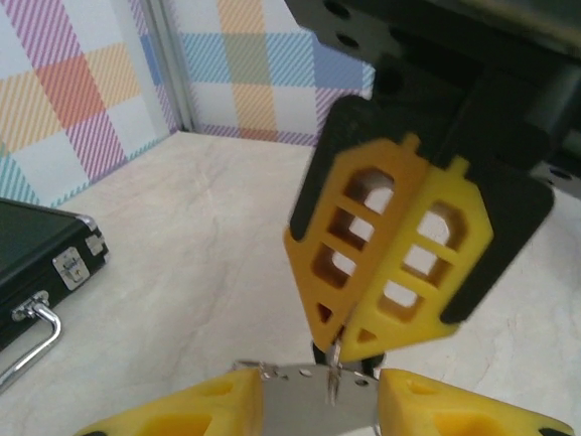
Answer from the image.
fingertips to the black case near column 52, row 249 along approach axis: 27 cm
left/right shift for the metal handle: left: 26 cm
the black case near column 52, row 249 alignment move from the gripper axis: left: 26 cm, then down: 10 cm
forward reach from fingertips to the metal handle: 23 cm
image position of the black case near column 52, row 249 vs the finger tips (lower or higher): higher
